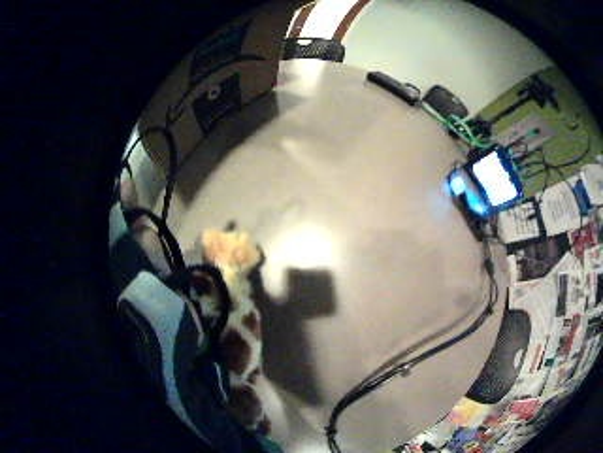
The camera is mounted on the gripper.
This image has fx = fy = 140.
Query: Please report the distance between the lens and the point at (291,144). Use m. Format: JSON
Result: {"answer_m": 0.131}
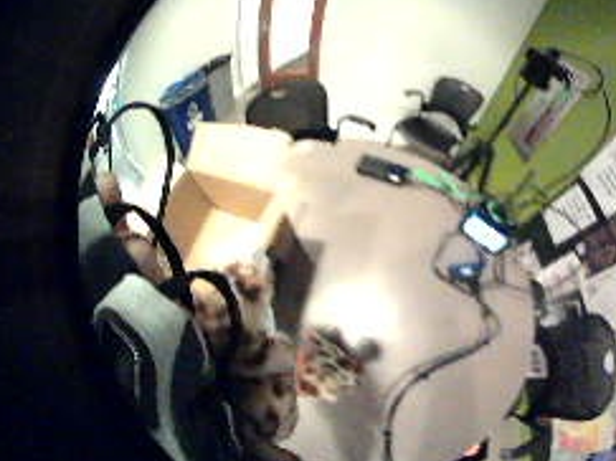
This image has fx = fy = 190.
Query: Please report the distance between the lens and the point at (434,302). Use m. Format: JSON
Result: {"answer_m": 0.346}
